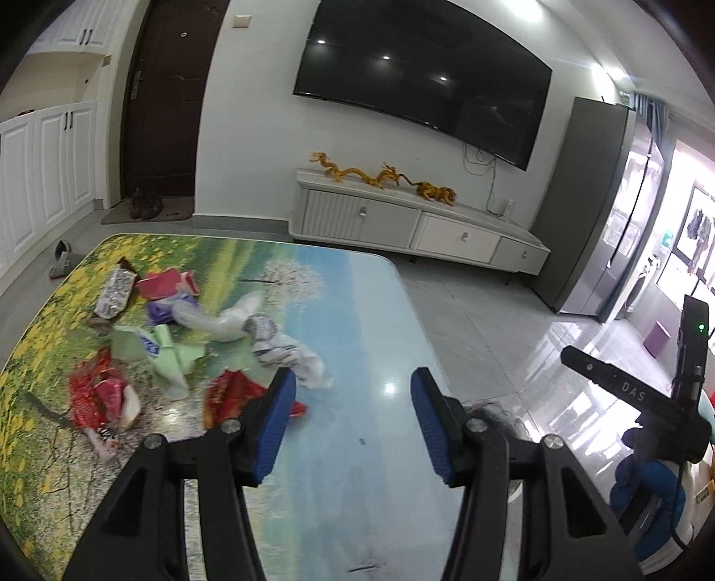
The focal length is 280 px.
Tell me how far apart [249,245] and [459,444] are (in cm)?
45.6

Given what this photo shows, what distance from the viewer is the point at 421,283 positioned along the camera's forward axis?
148.1 centimetres

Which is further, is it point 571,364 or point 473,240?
point 473,240

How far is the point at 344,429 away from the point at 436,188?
4.949 feet

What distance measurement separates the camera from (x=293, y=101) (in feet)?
3.634

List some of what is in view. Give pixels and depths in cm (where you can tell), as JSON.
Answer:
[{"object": "dark door", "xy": [170, 98]}, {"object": "television", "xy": [424, 76], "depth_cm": 105.8}, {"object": "low cabinet", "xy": [416, 223], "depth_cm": 136.5}]

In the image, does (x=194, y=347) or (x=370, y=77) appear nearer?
(x=194, y=347)

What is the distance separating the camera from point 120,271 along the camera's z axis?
10.26 inches

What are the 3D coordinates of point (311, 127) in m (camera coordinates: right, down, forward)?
(-0.219, -0.910, 1.215)

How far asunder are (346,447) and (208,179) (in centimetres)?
156.3

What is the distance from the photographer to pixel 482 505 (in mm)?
45

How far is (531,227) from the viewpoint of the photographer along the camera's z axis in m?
1.858

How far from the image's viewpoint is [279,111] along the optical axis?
3.690 ft

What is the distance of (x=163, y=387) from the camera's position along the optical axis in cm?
20.6

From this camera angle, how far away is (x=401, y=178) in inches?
56.71

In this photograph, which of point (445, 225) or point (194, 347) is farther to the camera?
point (445, 225)

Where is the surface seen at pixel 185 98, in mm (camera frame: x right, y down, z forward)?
(-1240, -1500, 1313)

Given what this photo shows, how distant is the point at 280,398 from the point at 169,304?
0.811 feet
